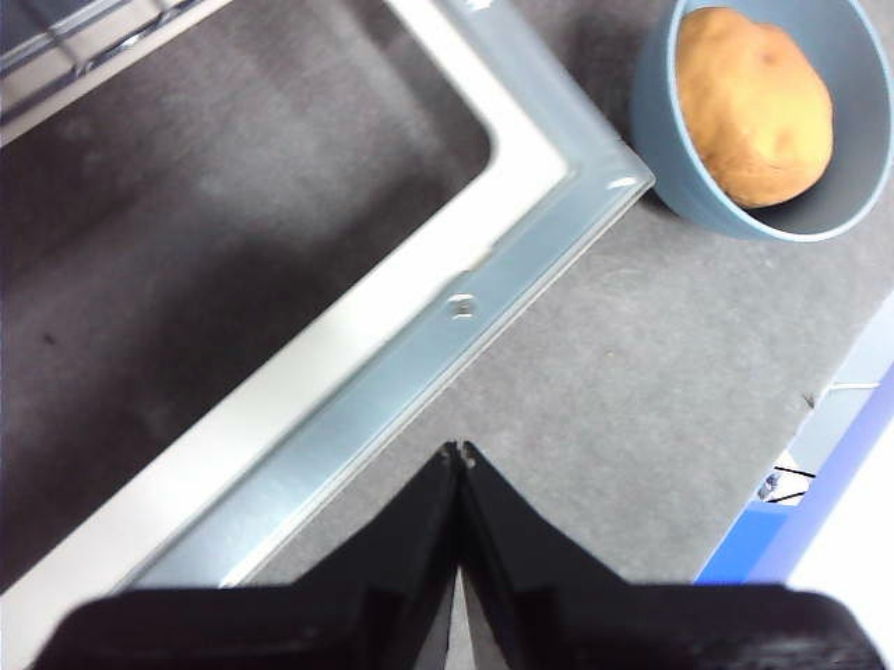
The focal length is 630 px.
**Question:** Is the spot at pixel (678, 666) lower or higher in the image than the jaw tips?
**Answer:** Lower.

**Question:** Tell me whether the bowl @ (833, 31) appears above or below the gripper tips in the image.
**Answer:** Above.

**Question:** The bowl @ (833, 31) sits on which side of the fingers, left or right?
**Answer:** Right.

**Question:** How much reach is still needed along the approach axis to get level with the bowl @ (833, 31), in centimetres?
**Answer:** 20.3 cm.

